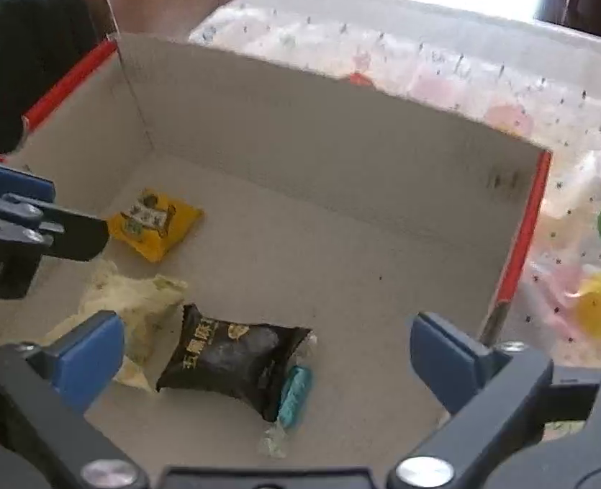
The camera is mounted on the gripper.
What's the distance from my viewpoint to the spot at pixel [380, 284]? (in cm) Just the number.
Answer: 32.0
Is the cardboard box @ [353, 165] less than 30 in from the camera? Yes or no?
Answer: yes
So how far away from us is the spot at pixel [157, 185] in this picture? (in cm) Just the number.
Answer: 37.9
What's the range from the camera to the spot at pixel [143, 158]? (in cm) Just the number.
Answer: 39.5
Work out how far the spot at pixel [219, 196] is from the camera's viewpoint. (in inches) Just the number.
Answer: 14.5
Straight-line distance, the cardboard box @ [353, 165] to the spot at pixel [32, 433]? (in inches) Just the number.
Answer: 10.4
